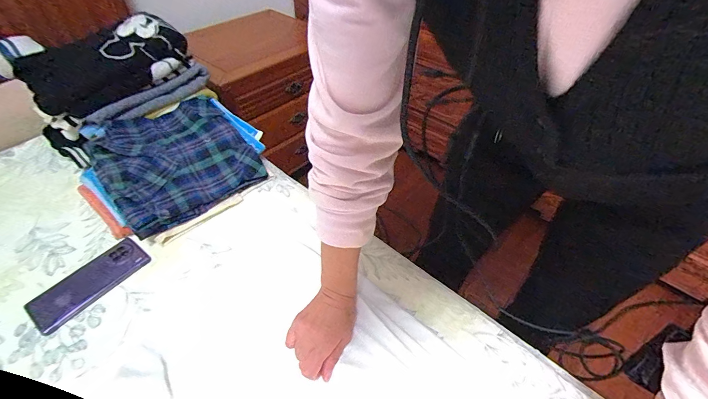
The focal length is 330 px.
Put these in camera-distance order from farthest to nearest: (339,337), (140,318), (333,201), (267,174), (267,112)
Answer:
(267,112), (267,174), (140,318), (339,337), (333,201)

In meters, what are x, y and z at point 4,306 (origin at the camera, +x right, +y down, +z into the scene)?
(-0.564, 0.172, 0.540)

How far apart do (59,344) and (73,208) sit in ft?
1.01

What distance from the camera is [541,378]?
0.44 metres

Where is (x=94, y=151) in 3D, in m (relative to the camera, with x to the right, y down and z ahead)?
(-0.508, -0.094, 0.655)

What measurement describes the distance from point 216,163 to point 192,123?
5.28 inches

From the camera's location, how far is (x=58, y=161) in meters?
0.80

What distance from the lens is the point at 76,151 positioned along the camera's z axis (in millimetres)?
750

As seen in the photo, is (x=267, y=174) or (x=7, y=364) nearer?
(x=7, y=364)

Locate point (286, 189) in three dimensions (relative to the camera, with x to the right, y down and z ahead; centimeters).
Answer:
(-14.3, -2.1, 70.5)

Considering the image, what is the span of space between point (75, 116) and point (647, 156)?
37.31 inches

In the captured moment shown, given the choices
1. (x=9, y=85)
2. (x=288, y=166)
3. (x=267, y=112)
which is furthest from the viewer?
(x=288, y=166)

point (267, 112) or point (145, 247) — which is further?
point (267, 112)

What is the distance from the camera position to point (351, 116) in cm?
32.6

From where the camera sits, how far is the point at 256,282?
0.58m

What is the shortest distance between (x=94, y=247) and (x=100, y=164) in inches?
6.20

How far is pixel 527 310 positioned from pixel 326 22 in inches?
23.61

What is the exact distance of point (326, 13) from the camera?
0.26 metres

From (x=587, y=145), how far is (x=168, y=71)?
82.6cm

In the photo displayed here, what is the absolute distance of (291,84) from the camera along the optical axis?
123.5 centimetres

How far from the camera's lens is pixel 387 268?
565 mm

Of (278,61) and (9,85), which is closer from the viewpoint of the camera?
(9,85)

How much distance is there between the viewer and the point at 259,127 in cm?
119.0
